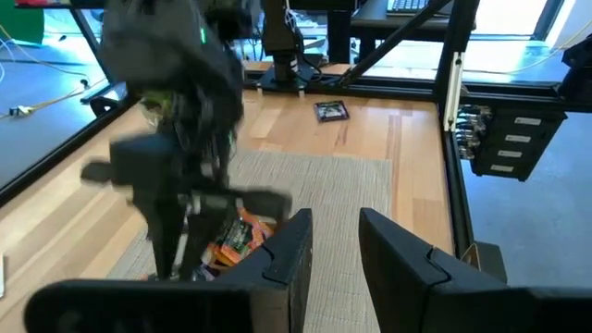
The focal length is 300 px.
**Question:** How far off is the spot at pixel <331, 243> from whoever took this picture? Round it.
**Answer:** The depth is 41 centimeters.

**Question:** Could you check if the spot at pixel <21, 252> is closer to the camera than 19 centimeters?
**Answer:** no

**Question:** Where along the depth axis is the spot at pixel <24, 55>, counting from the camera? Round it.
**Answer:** That's 376 centimeters.

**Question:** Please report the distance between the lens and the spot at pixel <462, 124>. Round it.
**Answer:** Approximately 68 centimeters.

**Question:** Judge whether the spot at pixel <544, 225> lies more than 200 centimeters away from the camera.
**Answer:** no

